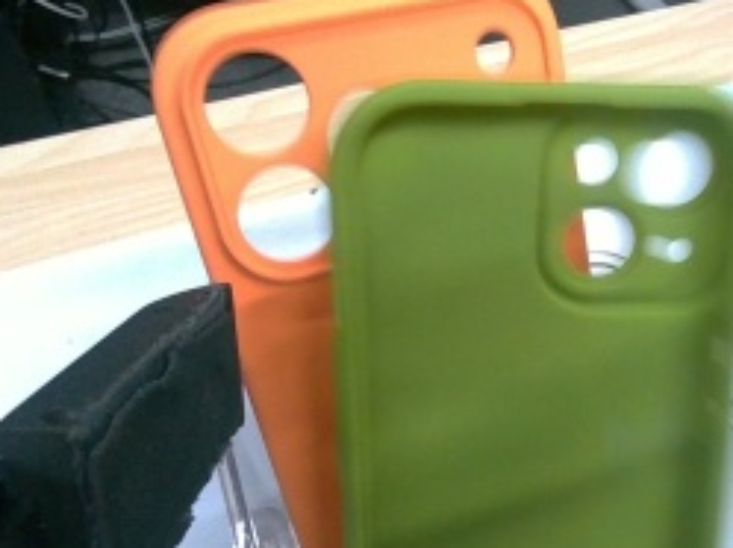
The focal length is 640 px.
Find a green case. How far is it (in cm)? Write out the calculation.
Position in the image: (534, 384)
Edge pixels: (340, 355), (731, 355)
Apparent size = 731 - 340 = 391 px
Actual size ≈ 7.2 cm
Distance = focal length · actual size / apparent size = 640 · 7.2 / 391 = 11.8 cm
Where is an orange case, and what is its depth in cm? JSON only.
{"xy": [369, 33], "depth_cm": 11.0}
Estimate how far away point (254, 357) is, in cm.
11.9
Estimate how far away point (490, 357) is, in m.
0.116
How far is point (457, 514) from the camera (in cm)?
12.2
